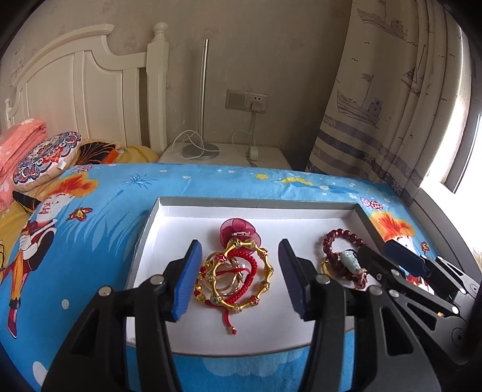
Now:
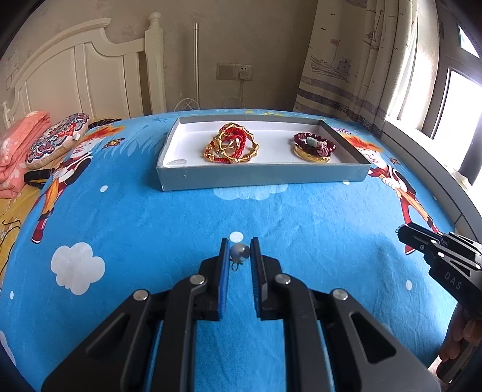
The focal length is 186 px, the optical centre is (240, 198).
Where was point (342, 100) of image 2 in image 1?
[368, 149]
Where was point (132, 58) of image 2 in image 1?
[132, 74]
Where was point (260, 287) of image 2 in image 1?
on the gripper
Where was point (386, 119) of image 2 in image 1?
[420, 186]
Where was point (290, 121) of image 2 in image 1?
[319, 207]
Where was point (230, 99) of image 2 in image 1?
[239, 133]
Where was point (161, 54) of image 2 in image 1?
[164, 72]
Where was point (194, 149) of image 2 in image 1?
hidden
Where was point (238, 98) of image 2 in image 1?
[247, 133]
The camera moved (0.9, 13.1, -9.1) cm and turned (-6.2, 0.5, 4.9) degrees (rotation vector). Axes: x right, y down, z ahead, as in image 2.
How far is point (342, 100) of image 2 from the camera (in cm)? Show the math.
Same point in image 1: (368, 149)
Lens distortion: too large to triangulate
Estimated depth ~ 57.6 cm
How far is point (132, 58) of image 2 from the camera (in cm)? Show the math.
Same point in image 1: (132, 74)
Lens distortion: too large to triangulate
Estimated depth ~ 57.8 cm
